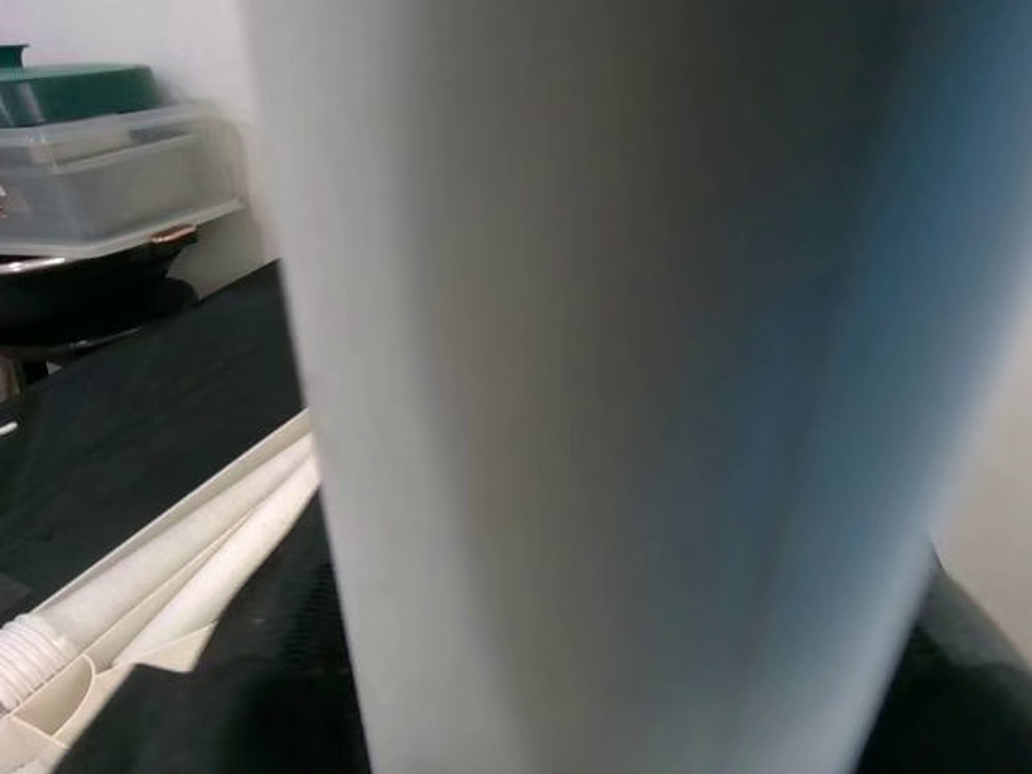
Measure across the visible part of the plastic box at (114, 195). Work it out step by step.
Physical size: about 13.0 cm
Endpoints: (104, 117), (122, 249)
Apparent size = sqrt((122 - 104)^2 + (249 - 117)^2) = 133 px
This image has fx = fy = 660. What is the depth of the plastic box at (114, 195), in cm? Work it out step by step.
Depth = focal length * physical size / apparent size = 660 * 13.0 / 133 = 64.5 cm
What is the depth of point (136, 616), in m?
0.372
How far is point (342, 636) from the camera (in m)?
0.071
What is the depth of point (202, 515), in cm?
45.4
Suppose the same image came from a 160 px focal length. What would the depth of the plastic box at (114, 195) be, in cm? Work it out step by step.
Depth = focal length * physical size / apparent size = 160 * 13.0 / 133 = 15.6 cm
